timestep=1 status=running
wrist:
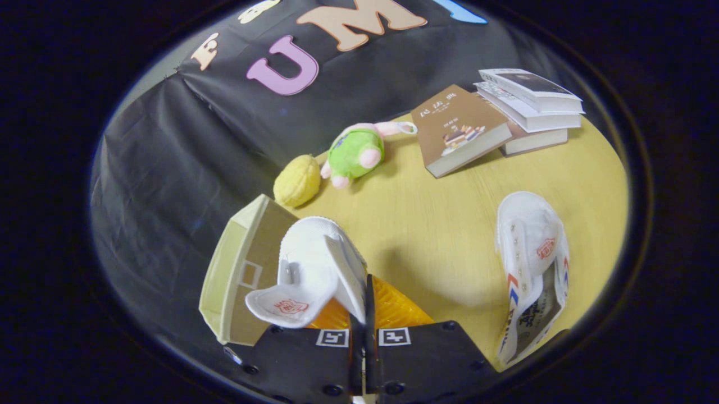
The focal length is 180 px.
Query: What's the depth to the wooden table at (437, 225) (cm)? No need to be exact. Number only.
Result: 26
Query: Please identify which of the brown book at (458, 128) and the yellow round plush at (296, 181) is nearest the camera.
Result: brown book
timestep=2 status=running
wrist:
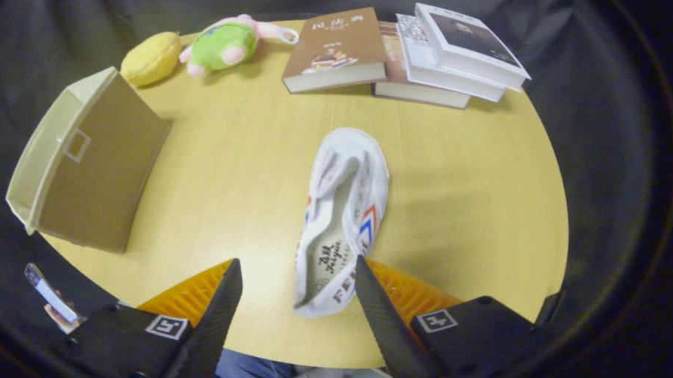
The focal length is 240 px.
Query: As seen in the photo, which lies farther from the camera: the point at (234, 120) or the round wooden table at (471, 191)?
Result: point at (234, 120)
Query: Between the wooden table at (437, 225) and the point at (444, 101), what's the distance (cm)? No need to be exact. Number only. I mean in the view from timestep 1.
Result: 34
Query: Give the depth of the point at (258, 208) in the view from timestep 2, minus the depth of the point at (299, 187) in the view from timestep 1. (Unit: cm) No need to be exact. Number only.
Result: -17
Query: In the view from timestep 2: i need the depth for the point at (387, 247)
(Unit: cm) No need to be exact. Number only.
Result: 28
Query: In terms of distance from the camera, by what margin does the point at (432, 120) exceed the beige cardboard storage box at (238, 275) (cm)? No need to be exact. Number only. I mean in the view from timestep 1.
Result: 17
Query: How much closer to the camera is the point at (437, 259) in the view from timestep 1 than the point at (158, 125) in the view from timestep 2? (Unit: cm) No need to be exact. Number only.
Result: 9
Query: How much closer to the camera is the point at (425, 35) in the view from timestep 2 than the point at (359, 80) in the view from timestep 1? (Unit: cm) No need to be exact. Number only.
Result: 20
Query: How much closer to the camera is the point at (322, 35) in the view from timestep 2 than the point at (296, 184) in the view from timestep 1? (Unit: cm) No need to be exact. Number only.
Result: 9
